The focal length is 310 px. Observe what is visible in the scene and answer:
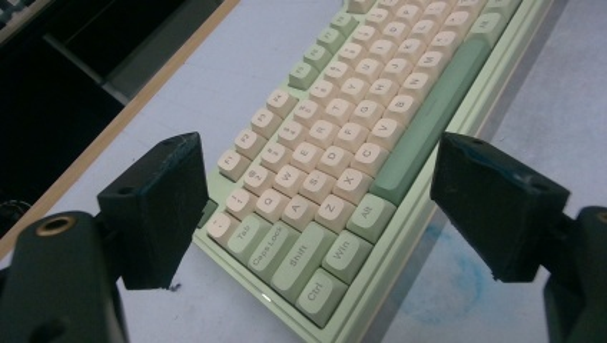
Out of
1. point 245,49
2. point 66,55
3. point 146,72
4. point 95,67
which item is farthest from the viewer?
point 146,72

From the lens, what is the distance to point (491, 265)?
80 millimetres

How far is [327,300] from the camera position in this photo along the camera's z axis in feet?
0.47

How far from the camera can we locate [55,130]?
1.41m

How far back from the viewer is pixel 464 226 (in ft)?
0.29

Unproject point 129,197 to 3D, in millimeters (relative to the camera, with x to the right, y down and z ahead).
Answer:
(-39, 6, 69)

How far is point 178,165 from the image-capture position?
3.39 inches

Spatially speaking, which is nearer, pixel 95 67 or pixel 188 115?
pixel 188 115

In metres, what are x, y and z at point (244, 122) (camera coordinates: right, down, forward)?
(-0.056, -0.047, 0.292)

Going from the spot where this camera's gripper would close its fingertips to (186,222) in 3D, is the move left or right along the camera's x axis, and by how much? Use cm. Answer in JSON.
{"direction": "left", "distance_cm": 3.9}

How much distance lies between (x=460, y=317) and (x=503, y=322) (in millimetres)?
17

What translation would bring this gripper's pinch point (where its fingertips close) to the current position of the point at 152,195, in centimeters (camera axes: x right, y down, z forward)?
(-4.0, 1.0, -3.5)

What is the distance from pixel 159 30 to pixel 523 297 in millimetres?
1786

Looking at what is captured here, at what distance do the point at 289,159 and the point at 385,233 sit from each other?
7.8 cm

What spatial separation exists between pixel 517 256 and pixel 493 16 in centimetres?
17.9

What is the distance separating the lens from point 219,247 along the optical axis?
189 mm

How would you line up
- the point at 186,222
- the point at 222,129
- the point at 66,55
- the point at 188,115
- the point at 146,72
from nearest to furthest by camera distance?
the point at 186,222 < the point at 222,129 < the point at 188,115 < the point at 66,55 < the point at 146,72

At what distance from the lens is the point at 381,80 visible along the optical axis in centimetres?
20.1

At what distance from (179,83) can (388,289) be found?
0.35 m

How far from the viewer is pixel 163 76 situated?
461 mm

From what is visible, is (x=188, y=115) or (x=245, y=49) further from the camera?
(x=245, y=49)

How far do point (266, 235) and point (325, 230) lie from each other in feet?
0.12

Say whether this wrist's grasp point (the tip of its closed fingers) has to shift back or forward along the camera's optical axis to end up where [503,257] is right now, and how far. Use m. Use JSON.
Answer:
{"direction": "back", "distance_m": 0.031}

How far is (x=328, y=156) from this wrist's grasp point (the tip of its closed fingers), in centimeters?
8.0

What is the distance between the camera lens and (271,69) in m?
0.32

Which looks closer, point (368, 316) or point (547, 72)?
point (368, 316)

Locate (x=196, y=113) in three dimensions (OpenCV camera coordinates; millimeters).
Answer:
(-116, -63, 336)
